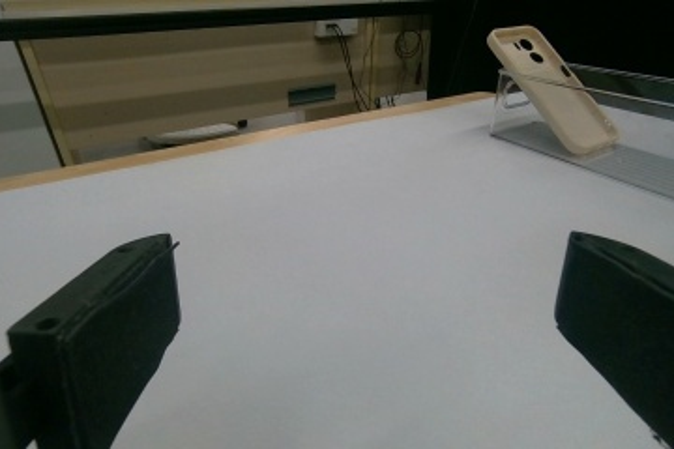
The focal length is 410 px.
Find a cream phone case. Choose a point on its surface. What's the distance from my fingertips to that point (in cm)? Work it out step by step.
Where the fingertips would meet: at (357, 251), depth ~ 11.4 cm
Cream phone case: at (583, 126), depth ~ 42.1 cm
Forward = object depth - fingertip depth = 42.1 - 11.4 = 30.7 cm
Right of the fingertips ~ 26.2 cm
Down from the fingertips ~ -11.0 cm
Total distance = sqrt(forward**2 + right**2 + down**2) = sqrt(30.7**2 + 26.2**2 + (-11.0)**2) = 41.8 cm
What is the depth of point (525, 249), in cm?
27.4
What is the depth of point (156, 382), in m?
0.188
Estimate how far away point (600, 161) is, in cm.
39.3
